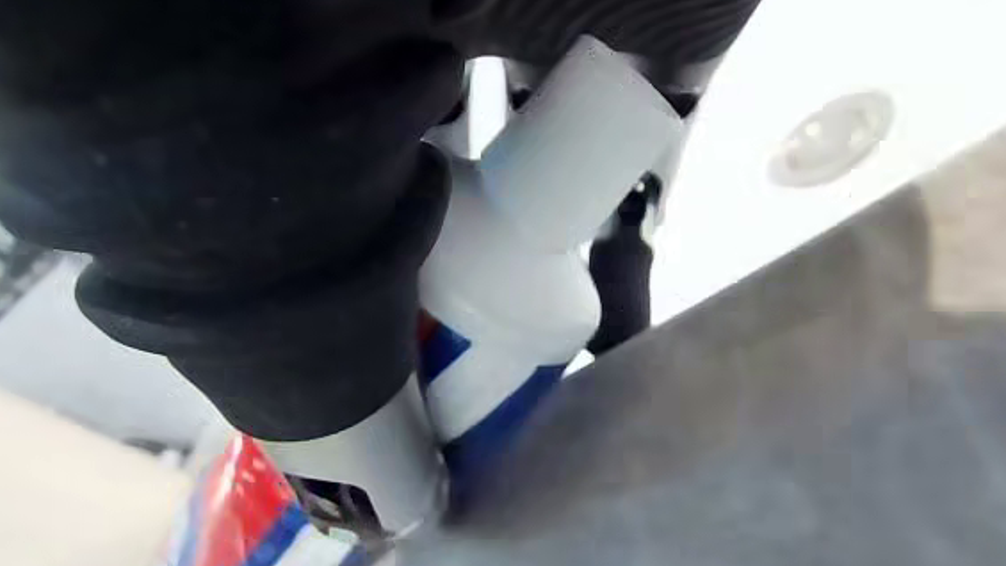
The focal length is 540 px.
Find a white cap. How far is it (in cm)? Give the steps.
Position in the image: (593, 127)
Edge pixels: (527, 104), (623, 195)
Size in pixels = sqrt((623 - 527)^2 + (195 - 104)^2) = 132 px
Real size ≈ 2.0 cm
Distance = focal length * real size / size in pixels = 540 * 2.0 / 132 = 8.2 cm
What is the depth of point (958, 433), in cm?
7.9
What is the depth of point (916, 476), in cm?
8.0
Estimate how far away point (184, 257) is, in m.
0.054
